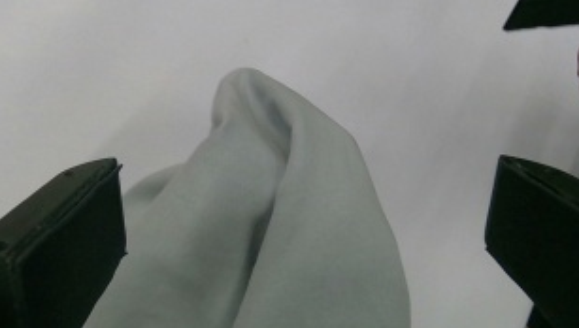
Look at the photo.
Of the two, pixel [14, 168] and pixel [191, 27], which one is farther back?
[A] pixel [191, 27]
[B] pixel [14, 168]
-> A
Does pixel [506, 293] or pixel [315, 32] sit farther from the camera?
[A] pixel [315, 32]
[B] pixel [506, 293]
-> A
what depth is pixel [523, 49] at
[A] 59.1 cm
[B] 35.8 cm
[C] 21.7 cm
-> B
i need the depth for pixel [463, 261]
[A] 43.0 cm
[B] 28.9 cm
[C] 19.5 cm
-> B
Range to pixel [259, 202]?
[A] 26.8 cm
[B] 42.8 cm
[C] 68.1 cm
-> A
